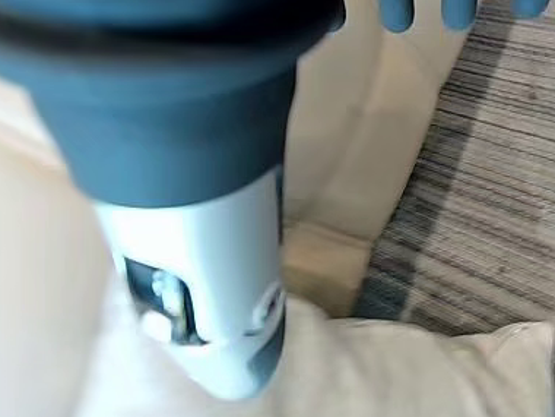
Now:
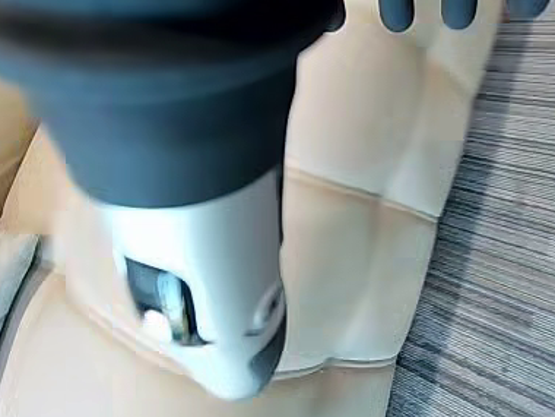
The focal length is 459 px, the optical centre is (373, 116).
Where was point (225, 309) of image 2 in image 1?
on the gripper
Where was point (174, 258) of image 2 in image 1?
on the gripper
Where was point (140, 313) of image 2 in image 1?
on the gripper
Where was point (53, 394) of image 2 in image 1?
out of view
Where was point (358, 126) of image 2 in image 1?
out of view
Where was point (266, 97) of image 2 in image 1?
on the gripper
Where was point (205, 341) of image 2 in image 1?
on the gripper
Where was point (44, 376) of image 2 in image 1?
out of view
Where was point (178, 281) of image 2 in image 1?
on the gripper
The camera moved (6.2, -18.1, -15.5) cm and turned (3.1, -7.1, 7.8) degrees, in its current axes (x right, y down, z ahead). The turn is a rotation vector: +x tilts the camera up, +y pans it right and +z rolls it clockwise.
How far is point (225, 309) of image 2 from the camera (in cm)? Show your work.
Same point in image 1: it moves with the camera, so can't triangulate
Depth by eye ≈ 8.8 cm
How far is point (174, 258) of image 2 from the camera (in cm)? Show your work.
Same point in image 1: it moves with the camera, so can't triangulate
Depth by eye ≈ 8.1 cm
